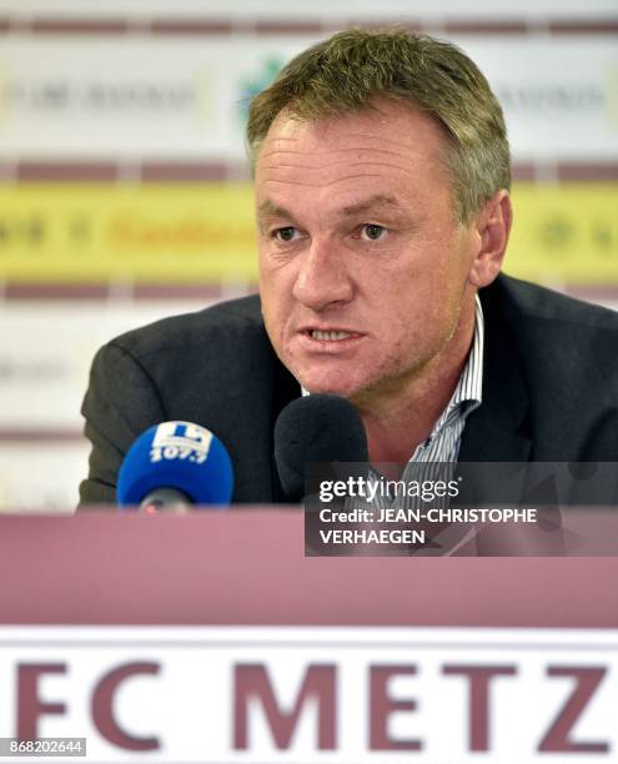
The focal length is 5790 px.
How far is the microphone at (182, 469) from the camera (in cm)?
368.3
